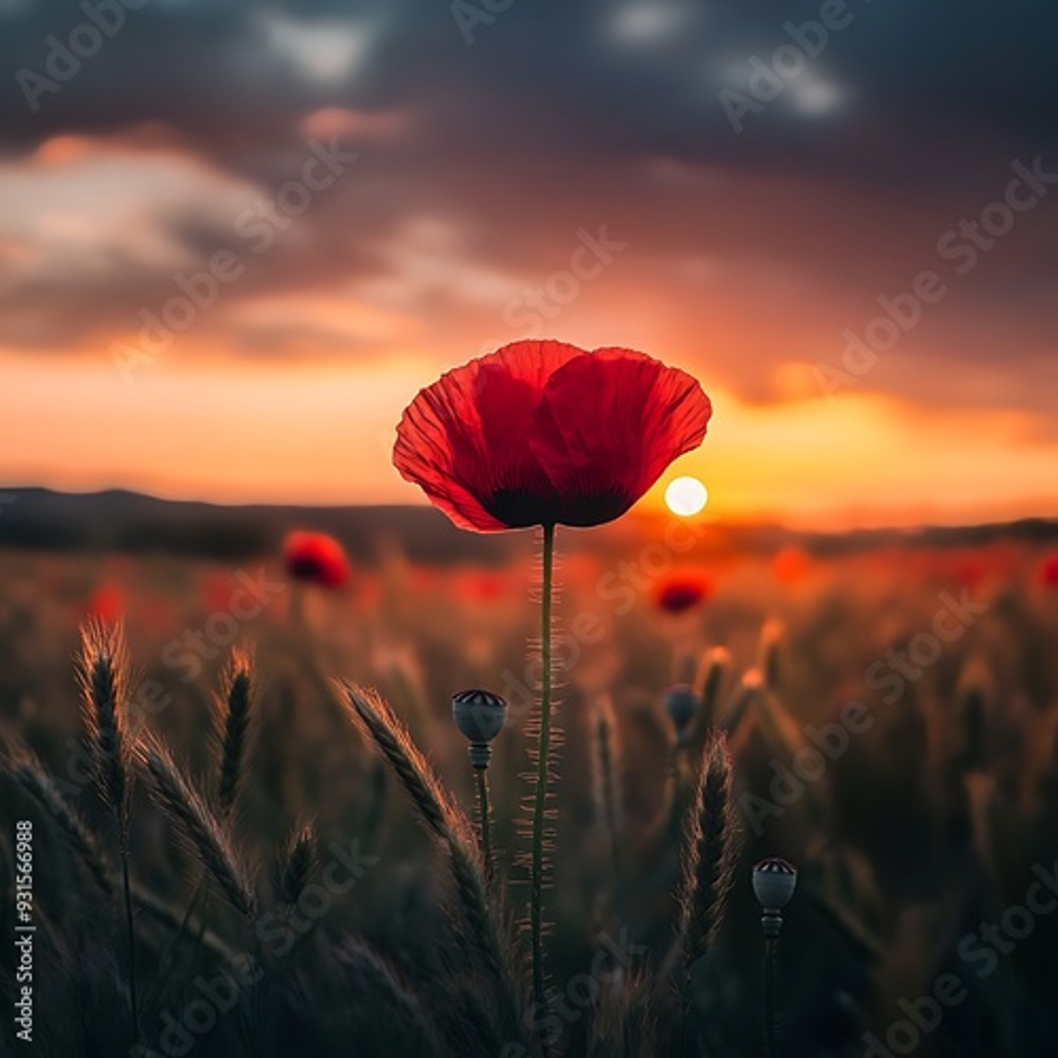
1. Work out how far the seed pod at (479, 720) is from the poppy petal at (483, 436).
Best guess: 8.5 cm.
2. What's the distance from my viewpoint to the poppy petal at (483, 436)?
Roughly 55.3 cm from the viewpoint.
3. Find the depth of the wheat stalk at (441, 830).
Depth: 48.5 cm.
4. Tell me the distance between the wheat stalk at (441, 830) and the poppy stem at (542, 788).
2.7 cm
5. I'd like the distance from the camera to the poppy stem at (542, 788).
It's roughly 49.9 cm from the lens.
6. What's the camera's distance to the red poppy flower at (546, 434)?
53.5 cm or so.
